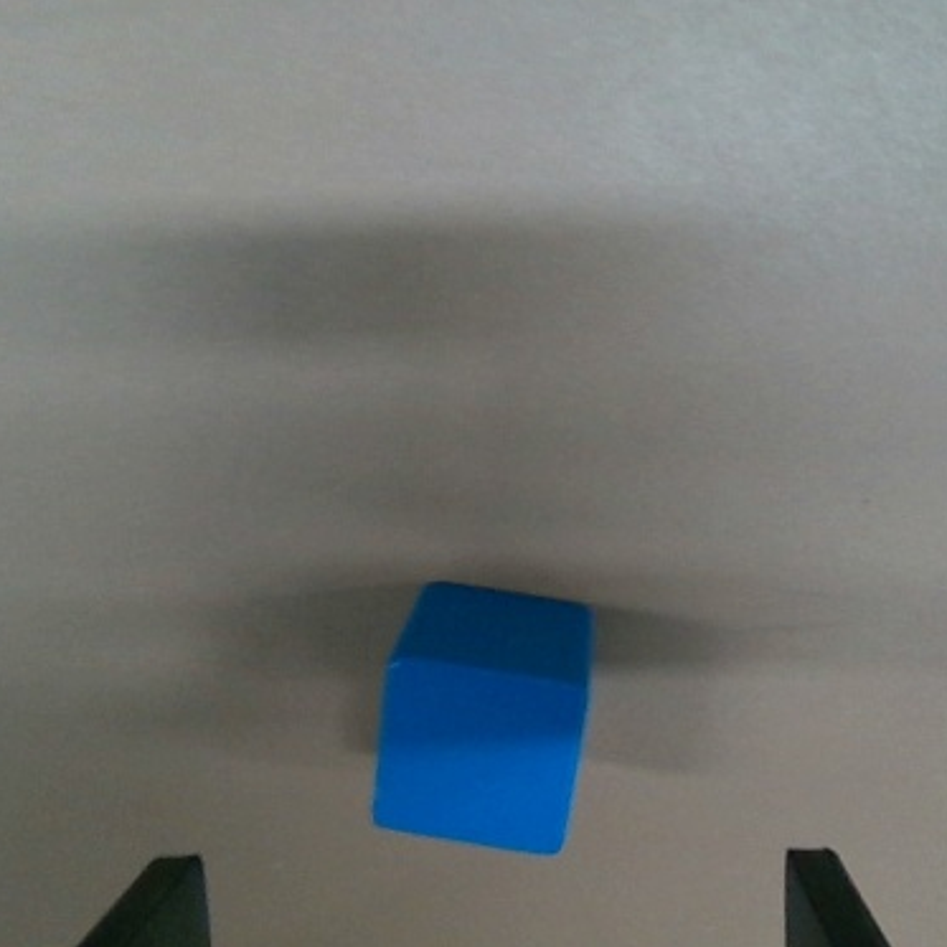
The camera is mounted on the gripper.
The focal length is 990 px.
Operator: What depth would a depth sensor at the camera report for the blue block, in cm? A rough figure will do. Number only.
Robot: 24
